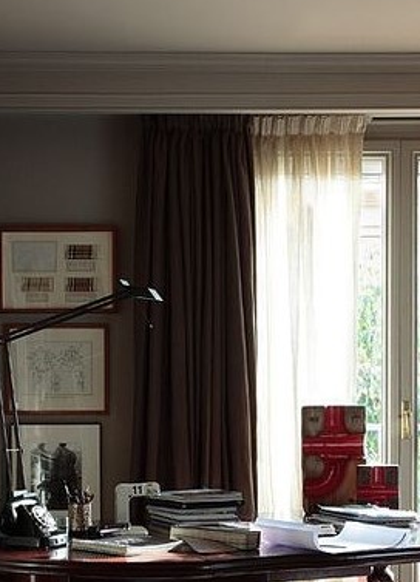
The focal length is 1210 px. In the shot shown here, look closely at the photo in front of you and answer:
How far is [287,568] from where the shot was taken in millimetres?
3145

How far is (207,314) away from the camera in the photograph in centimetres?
494

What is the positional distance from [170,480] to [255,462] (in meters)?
0.35

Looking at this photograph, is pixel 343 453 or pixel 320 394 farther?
pixel 320 394

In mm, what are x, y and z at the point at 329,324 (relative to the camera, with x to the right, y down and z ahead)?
(494, 142, 5019)

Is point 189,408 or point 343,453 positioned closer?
point 343,453

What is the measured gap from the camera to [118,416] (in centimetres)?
504

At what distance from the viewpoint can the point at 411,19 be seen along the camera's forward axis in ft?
14.6

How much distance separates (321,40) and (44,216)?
134 cm

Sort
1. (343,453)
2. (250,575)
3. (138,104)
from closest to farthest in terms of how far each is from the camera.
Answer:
(250,575) → (343,453) → (138,104)

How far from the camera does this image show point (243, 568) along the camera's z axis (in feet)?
10.2

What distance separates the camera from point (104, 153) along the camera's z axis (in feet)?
16.9

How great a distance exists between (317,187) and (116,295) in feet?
5.76

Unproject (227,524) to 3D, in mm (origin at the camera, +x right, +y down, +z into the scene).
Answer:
(52, 666, 3416)

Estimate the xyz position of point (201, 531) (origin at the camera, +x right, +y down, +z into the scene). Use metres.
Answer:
(-0.02, 0.67, 3.32)

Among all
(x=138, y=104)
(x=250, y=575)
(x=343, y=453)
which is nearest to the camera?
(x=250, y=575)

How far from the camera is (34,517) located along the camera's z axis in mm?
3302

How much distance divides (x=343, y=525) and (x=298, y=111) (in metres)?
1.89

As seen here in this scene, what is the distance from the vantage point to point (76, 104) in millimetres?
4837

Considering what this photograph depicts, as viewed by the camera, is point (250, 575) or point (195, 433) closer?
point (250, 575)

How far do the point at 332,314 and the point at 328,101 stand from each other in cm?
86

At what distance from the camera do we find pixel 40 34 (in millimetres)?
4591

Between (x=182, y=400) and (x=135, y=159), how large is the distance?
1051 millimetres
